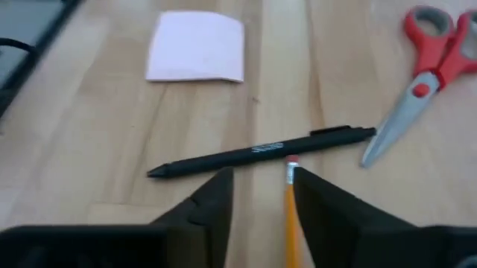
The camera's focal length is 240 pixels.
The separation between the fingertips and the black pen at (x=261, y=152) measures 1.5 in.
